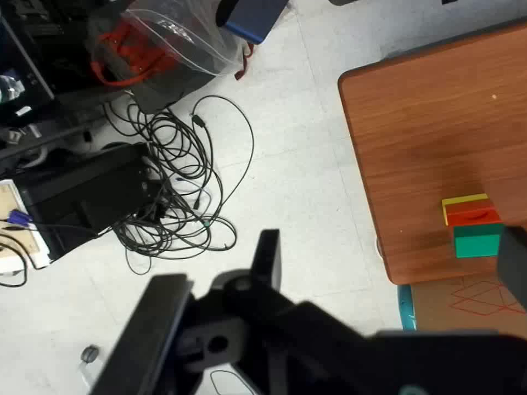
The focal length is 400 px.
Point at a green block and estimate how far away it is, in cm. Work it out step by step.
Pixel: (478, 237)
Opposite edges: (478, 225), (480, 256)
Apparent size = √((480 − 478)² + (256 − 225)²) = 31 px
Physical size ≈ 3.9 cm
Depth = focal length × physical size ÷ apparent size = 400 × 3.9 ÷ 31 = 50.3 cm
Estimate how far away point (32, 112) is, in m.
1.100
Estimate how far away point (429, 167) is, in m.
0.587
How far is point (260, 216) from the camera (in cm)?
161.3
